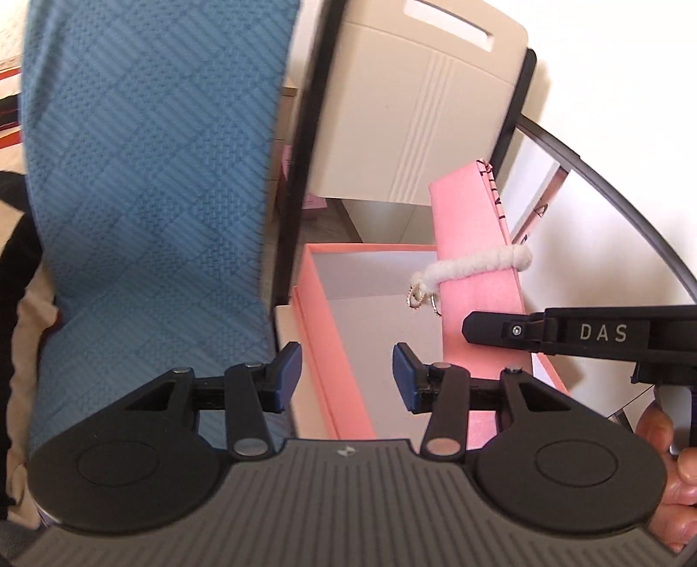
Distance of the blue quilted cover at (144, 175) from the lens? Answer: I'd say 13 inches.
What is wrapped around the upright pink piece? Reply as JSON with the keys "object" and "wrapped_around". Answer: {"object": "white fluffy band", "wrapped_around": "upright pink piece"}
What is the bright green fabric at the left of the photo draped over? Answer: The large textured fabric at the left is blue, not green.
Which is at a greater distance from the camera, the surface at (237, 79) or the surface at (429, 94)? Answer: The surface at (429, 94) is the more distant one.
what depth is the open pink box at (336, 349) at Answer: The depth is 14 inches.
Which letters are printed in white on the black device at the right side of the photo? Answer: DAS
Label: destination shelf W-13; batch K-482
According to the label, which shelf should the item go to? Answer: Shelf W-13
